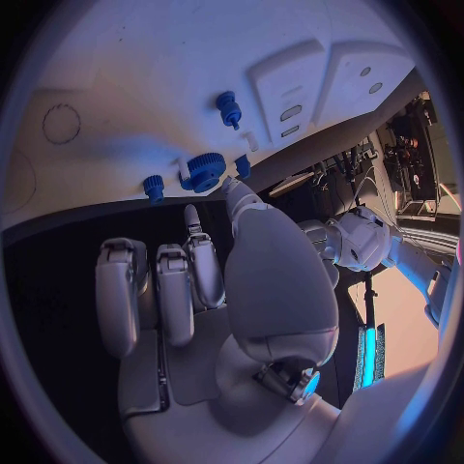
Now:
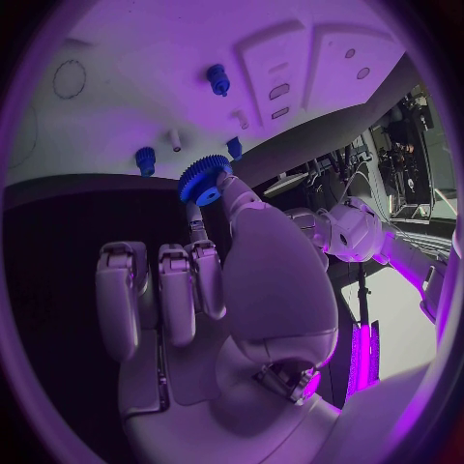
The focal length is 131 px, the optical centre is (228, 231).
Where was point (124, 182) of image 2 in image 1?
[132, 205]
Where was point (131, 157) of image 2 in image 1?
[139, 185]
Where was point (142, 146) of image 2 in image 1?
[149, 175]
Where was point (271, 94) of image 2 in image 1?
[282, 116]
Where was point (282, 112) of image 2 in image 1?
[292, 130]
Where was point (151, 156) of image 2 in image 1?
[159, 184]
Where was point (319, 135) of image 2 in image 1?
[326, 142]
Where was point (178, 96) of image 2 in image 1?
[185, 126]
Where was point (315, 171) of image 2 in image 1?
[321, 170]
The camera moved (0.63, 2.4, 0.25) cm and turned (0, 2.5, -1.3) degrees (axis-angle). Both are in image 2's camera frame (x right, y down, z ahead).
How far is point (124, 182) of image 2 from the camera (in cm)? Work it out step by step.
Same point in image 1: (132, 205)
Lens distortion: too large to triangulate
Depth ≈ 15.1 cm
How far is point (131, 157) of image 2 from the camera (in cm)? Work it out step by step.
Same point in image 1: (139, 185)
Lens distortion: too large to triangulate
Depth ≈ 11.3 cm
